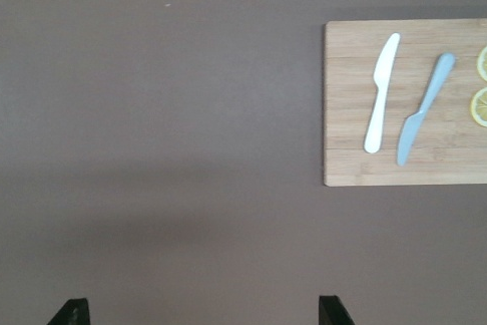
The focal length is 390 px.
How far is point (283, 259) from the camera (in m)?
0.599
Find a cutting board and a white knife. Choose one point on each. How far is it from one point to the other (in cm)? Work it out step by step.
Cutting board: pixel (455, 150), depth: about 56.3 cm
White knife: pixel (386, 57), depth: about 54.9 cm
Difference across the image: about 17.0 cm
Depth difference = 56.3 - 54.9 = 1.4 cm
Distance = sqrt(difference across the image^2 + depth difference^2) = sqrt(17.0^2 + 1.4^2) = 17.1 cm
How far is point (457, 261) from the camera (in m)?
0.596
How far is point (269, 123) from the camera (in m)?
0.578
